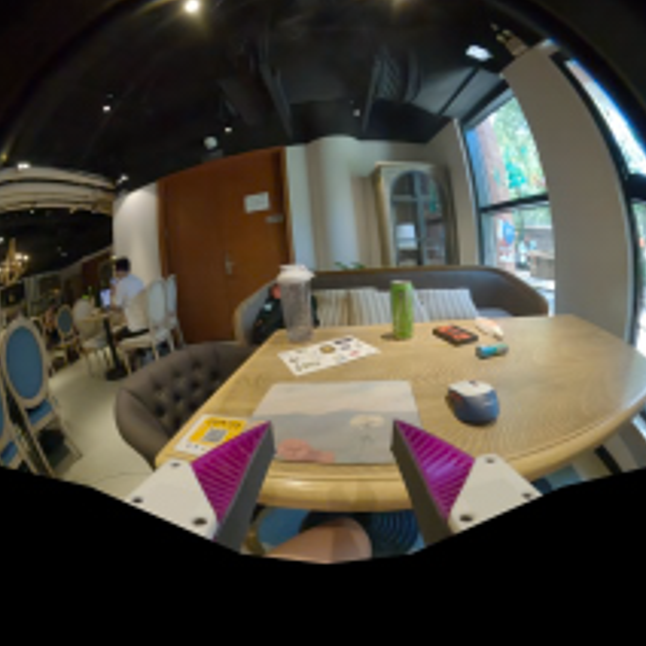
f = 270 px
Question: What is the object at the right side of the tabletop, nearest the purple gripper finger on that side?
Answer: It is a computer mouse.

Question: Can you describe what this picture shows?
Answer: A gripper with two purple fingers is held in front of a wooden table with several items on it, in a café-like room with chairs, a sofa and large windows.

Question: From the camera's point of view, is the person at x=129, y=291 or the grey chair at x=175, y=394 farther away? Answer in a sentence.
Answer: Of the grey chair at x=175, y=394 and the person at x=129, y=291, the camera is farther from the person.

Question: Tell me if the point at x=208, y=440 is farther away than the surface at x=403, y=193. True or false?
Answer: False

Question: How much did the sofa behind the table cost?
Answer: The photo can't tell me that.

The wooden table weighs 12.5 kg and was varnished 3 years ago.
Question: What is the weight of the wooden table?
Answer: 12.5 kg

